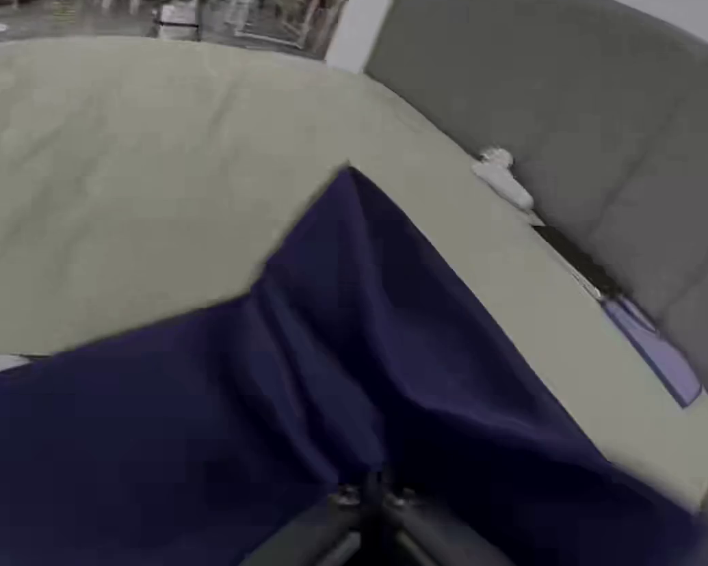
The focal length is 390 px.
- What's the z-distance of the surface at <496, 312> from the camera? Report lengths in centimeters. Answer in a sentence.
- In this image, the depth of the surface at <496, 312> is roughly 30.5 centimeters.
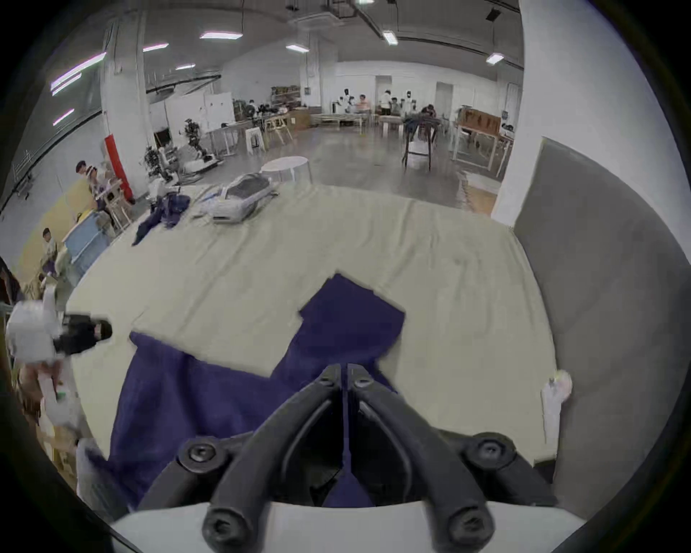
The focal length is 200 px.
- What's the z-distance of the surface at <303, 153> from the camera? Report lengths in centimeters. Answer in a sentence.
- In this image, the depth of the surface at <303, 153> is roughly 309.9 centimeters.
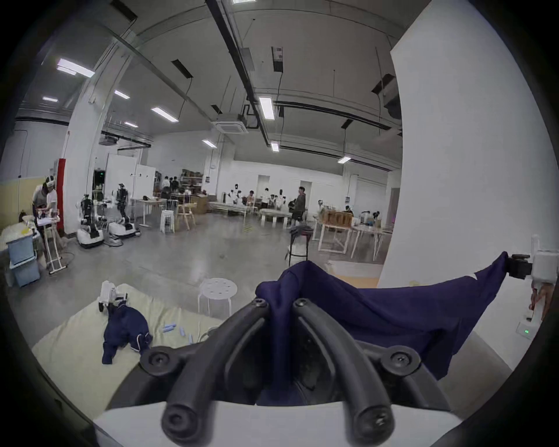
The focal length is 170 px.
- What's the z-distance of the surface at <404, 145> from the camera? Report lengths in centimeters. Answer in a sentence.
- In this image, the depth of the surface at <404, 145> is roughly 101.0 centimeters.
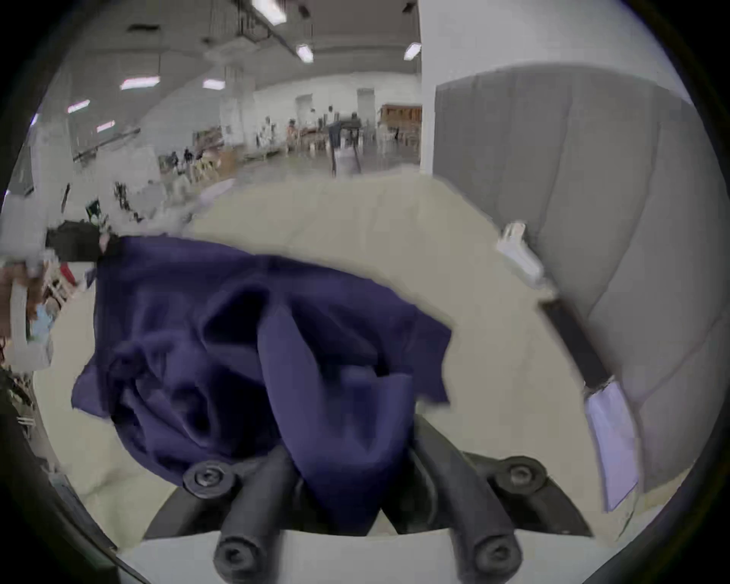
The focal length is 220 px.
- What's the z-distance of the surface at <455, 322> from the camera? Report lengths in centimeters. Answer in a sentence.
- In this image, the depth of the surface at <455, 322> is roughly 23.9 centimeters.
